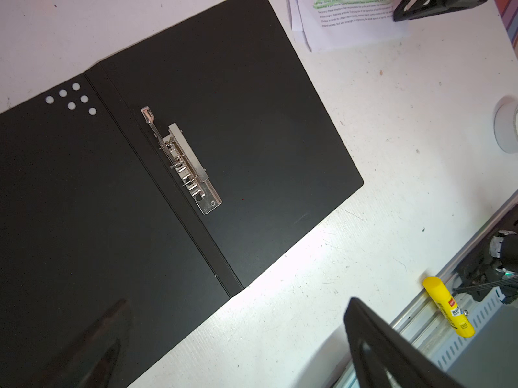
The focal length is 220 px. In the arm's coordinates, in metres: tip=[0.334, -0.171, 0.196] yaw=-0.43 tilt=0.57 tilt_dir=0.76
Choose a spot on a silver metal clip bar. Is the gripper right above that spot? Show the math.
Silver metal clip bar: at (174, 144)
Where the gripper would land: (198, 243)
Gap right in the picture ≈ -0.030 m
Gap up in the picture ≈ 0.114 m
Picture right, in the arm's axes = (cos(yaw), sin(yaw)) = (cos(-0.43), sin(-0.43)) = (0.909, -0.417)
Picture up, in the arm's axes = (-sin(yaw), cos(yaw)) = (0.417, 0.909)
Move = gap right · picture right + gap up · picture up = -0.030 · (0.909, -0.417) + 0.114 · (0.417, 0.909) = (0.020, 0.116) m
New position = tip + move = (0.334, -0.171) + (0.020, 0.116) = (0.354, -0.055) m
Distance to move = √(0.020² + 0.116²) = 0.118 m
Lined up (within 0.02 m)? 0.118 ≥ 0.02, so no
